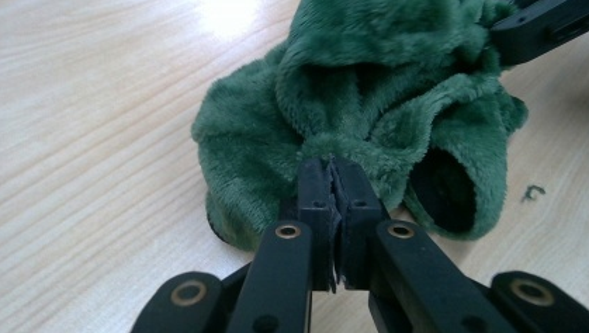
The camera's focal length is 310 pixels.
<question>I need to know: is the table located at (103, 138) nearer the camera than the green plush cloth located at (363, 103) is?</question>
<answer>no</answer>
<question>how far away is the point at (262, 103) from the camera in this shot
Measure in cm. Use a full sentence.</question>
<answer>Seen from the camera, the point at (262, 103) lies at a depth of 13.1 cm.</answer>
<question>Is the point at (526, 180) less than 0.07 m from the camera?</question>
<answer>no</answer>
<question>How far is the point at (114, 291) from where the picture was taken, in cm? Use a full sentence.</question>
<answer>Looking through the camera, the point at (114, 291) is about 13.5 cm away.</answer>
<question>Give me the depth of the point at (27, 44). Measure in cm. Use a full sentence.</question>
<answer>From the lens, the point at (27, 44) is about 19.8 cm away.</answer>
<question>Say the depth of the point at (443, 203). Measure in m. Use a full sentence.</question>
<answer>Looking through the camera, the point at (443, 203) is about 0.148 m away.</answer>
